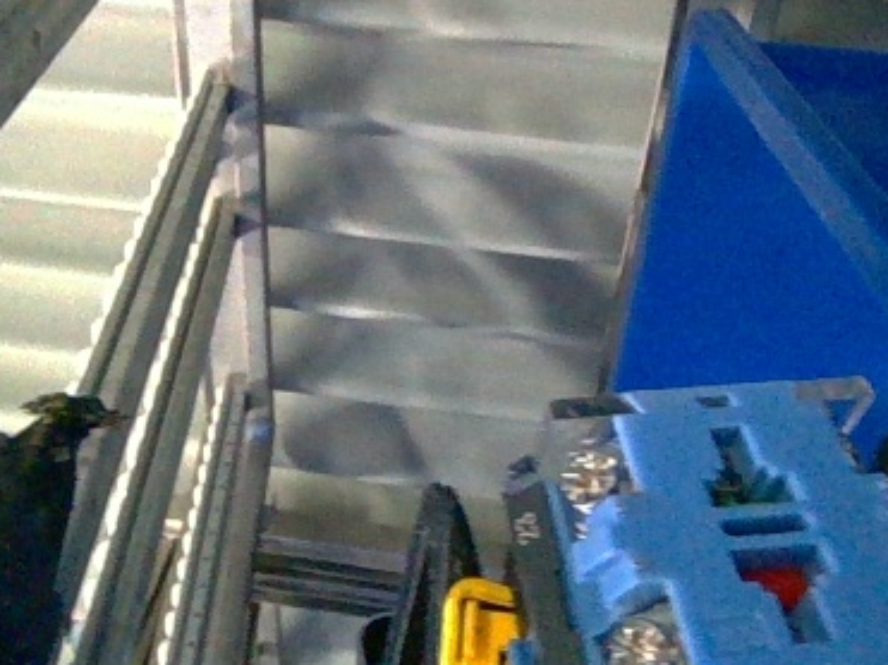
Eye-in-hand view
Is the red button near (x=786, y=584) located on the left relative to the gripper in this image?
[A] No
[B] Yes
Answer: A
